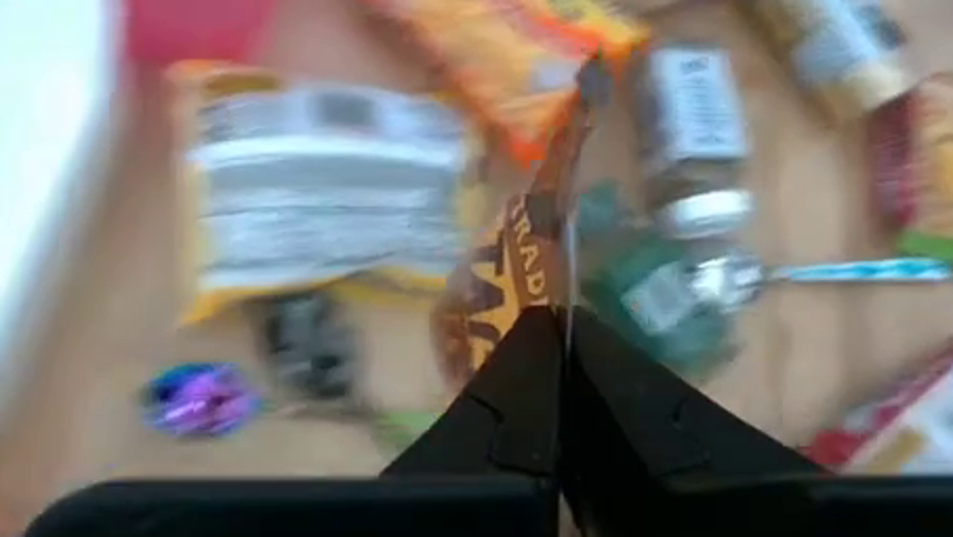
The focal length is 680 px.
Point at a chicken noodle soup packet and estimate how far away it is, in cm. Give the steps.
Location: (322, 163)
Edges: (183, 192), (462, 172)
Size in the image = √((462 - 183)² + (192 - 172)²) = 280 px
Real size ≈ 12.4 cm
Depth = focal length × real size / size in the image = 680 × 12.4 / 280 = 30.1 cm
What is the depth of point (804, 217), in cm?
41.3
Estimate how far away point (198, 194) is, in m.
0.29
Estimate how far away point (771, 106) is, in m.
0.43
